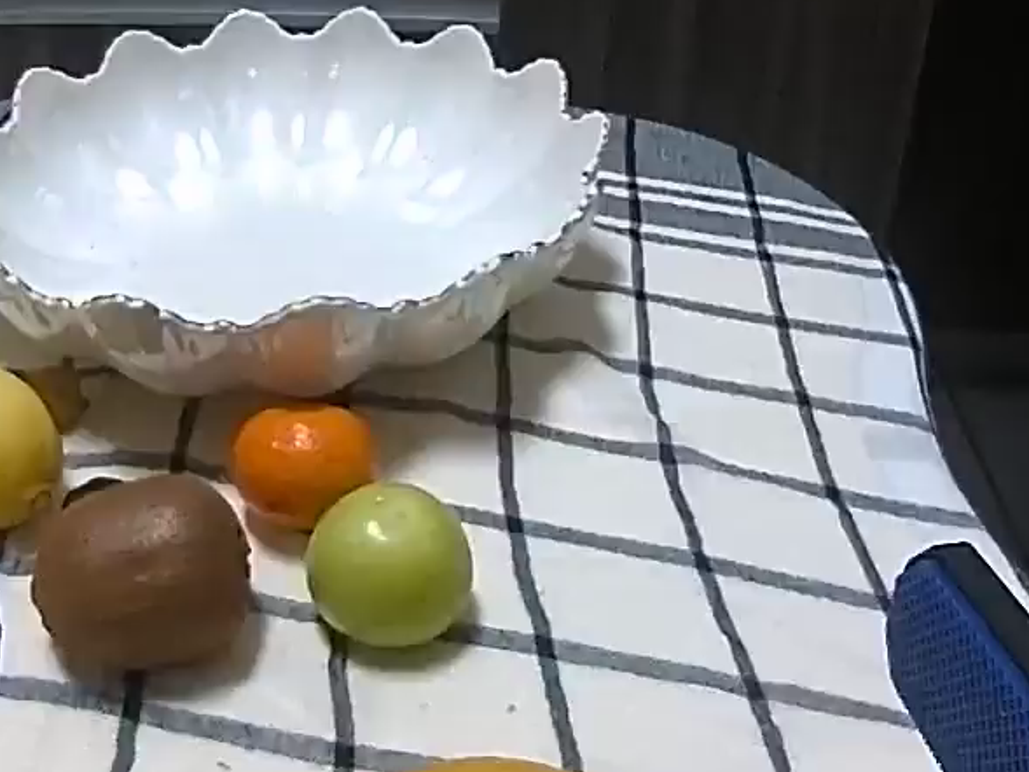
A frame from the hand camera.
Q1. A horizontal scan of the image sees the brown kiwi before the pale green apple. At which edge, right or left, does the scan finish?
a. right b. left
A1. a

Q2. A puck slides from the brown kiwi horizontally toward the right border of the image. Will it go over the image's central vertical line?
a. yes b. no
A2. a

